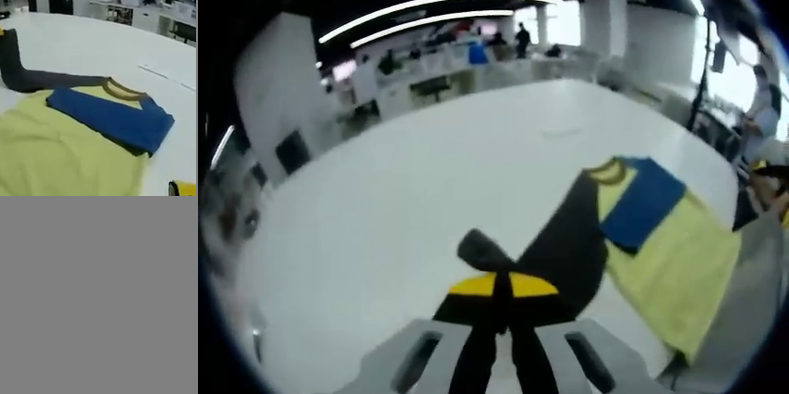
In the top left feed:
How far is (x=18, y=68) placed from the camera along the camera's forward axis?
48.0 centimetres

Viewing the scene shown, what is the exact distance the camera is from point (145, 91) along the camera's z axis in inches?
20.53

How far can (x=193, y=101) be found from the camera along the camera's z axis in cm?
50.4

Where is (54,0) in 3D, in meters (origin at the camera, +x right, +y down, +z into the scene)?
(-0.644, -1.614, 2.501)

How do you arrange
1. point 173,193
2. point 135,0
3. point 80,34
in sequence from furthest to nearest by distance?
point 135,0
point 80,34
point 173,193

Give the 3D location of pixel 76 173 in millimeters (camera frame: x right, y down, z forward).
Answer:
(-34, 132, 284)

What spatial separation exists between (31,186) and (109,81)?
1.226 feet

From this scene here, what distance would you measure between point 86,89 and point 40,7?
10.481 feet

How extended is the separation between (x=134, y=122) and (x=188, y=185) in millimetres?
304

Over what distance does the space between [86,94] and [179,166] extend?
297 mm

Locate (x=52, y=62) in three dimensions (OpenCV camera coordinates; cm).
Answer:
(-16.3, -13.2, 62.2)

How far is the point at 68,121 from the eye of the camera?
1.271ft

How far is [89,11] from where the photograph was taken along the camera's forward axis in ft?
9.267

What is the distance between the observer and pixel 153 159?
1.073 feet

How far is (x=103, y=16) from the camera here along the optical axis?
2.938m

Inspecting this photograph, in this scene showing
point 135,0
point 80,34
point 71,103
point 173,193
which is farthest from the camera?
point 135,0

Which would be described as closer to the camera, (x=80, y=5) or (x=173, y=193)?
(x=173, y=193)

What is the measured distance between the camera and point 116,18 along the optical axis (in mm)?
2853

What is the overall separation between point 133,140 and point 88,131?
9.7 cm

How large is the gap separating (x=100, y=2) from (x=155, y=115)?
2.498 m

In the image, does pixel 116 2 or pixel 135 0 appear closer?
pixel 135 0

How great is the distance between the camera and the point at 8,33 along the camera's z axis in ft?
1.440

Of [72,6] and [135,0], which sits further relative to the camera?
[72,6]
